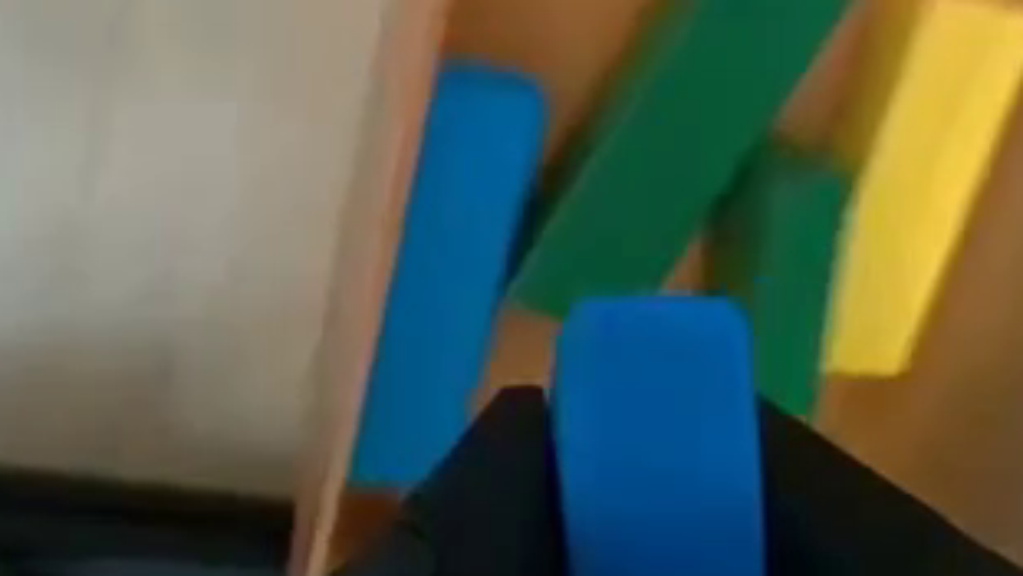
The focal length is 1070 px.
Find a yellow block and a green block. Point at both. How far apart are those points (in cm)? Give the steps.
Yellow block: pixel (955, 41), depth ~ 16.5 cm
Green block: pixel (748, 11), depth ~ 15.8 cm
Difference across the image ~ 3.4 cm
Depth difference = 16.5 - 15.8 = 0.7 cm
Straight-line distance = sqrt(difference across the image**2 + depth difference**2) = sqrt(3.4**2 + 0.7**2) = 3.5 cm
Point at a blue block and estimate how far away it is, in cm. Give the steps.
Pixel: (485, 123)
Edges: (392, 270), (501, 294)
Apparent span = sqrt((501 - 392)**2 + (294 - 270)**2) = 112 px
True span ~ 1.7 cm
Distance = focal length * true span / apparent span = 1070 * 1.7 / 112 = 16.2 cm
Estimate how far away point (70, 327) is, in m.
0.16
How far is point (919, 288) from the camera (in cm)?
18.0
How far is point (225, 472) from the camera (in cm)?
17.9
